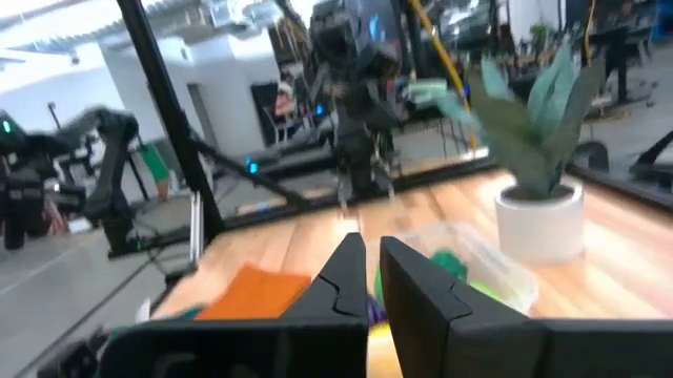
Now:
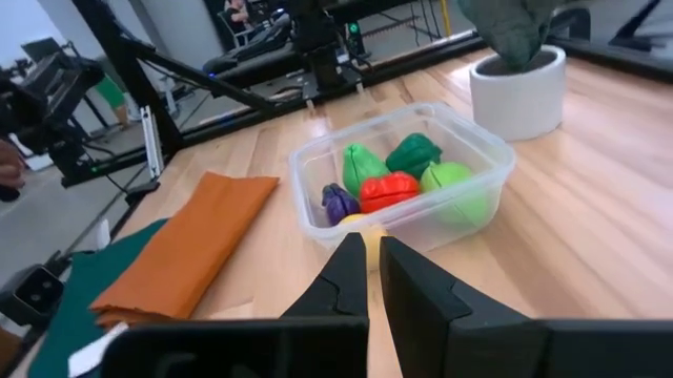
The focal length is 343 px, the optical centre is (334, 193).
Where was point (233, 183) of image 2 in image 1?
[268, 276]
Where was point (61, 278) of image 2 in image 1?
[98, 354]
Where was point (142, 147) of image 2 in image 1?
[184, 228]
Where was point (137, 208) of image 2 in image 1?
[174, 289]
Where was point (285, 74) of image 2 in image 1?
[321, 170]
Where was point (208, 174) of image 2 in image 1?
[245, 265]
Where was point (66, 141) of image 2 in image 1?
[122, 218]
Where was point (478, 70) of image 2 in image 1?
[503, 195]
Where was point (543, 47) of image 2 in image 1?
[562, 180]
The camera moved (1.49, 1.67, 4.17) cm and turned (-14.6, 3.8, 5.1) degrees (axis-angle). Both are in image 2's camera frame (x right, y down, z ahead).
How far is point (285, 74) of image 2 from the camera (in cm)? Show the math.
In image 1: (321, 170)
Lens distortion: small
With the camera's turn undone = (321, 170) rotated by (14.6, -3.8, -5.1) degrees = (291, 81)
Parallax in y = 81 - 74 = 7 px, too small to triangulate
Depth by eye ~ 102.1 cm
